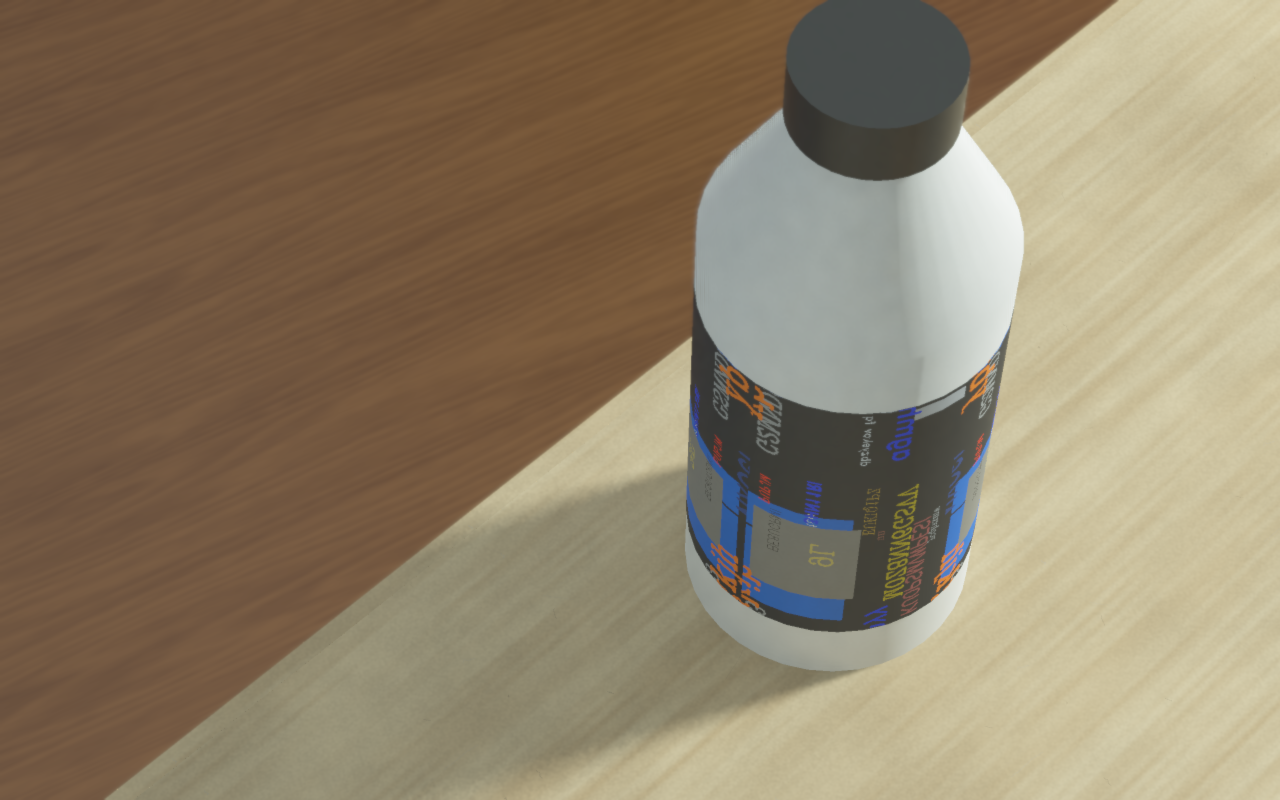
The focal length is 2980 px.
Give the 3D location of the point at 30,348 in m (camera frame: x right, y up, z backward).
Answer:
(-0.445, 0.038, -2.171)

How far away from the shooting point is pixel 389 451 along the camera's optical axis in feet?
6.956

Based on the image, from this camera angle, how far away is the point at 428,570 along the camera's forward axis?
23.62 inches

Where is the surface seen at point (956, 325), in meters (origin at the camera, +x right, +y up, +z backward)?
(0.054, 0.013, -0.505)

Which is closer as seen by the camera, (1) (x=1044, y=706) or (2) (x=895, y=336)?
(2) (x=895, y=336)

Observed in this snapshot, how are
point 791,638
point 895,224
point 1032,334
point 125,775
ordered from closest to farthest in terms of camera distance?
point 895,224, point 791,638, point 1032,334, point 125,775

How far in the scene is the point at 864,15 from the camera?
48.9 cm

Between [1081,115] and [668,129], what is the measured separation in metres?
1.634

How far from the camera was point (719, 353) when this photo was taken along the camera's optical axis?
524 millimetres

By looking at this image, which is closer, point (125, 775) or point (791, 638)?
point (791, 638)

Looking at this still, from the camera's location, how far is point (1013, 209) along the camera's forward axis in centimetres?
52.0

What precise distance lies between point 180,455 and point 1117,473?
1561 millimetres

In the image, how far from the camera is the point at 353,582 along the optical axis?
2056 mm

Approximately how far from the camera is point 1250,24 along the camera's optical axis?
688mm

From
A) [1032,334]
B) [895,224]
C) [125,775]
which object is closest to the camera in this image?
[895,224]

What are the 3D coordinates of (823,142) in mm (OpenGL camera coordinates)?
(30, 42, -482)

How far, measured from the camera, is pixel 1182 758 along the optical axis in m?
0.576

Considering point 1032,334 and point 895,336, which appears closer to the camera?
point 895,336

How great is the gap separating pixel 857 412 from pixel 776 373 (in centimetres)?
1.6

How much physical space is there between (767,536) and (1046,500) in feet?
0.271

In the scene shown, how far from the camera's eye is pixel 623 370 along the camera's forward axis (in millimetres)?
2163

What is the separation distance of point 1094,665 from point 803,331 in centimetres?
12.3
